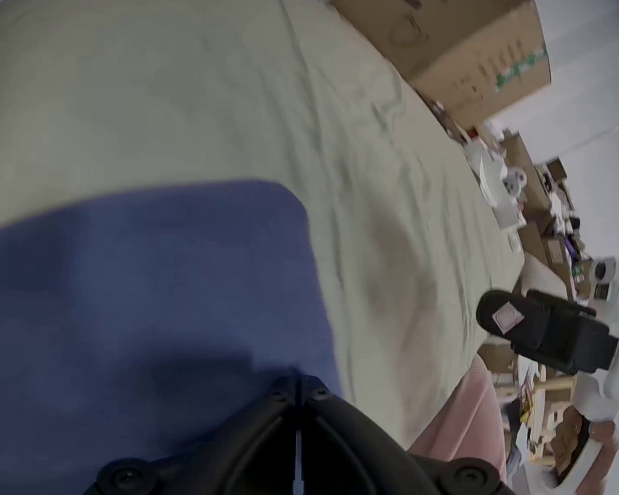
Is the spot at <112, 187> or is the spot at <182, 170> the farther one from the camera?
The spot at <182, 170>.
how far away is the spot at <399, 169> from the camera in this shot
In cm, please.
22.4 cm.
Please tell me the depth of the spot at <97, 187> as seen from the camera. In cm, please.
8.3 cm.
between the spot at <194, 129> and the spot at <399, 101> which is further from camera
The spot at <399, 101>.
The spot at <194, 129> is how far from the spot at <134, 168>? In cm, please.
4.2 cm.
